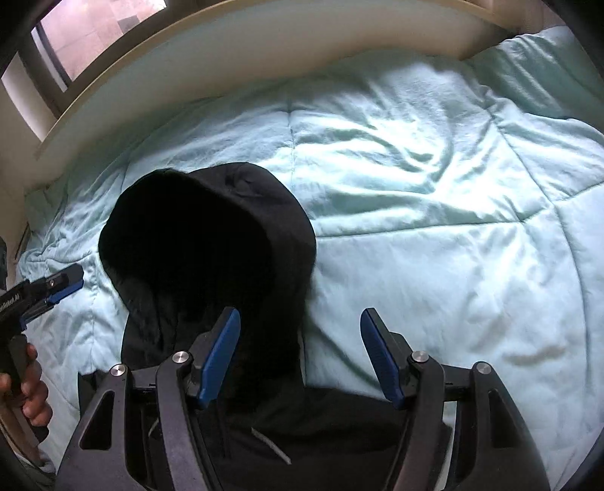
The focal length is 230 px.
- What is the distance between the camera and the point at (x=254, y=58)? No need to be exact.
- Roughly 31 cm
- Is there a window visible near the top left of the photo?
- Yes, part of a window can be seen at the top left.
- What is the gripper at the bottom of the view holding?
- Nothing, its jaws are open.
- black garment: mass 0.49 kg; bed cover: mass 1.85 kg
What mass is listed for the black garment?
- The black garment's mass is listed as 0.49 kg.
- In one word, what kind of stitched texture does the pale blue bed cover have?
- Quilted
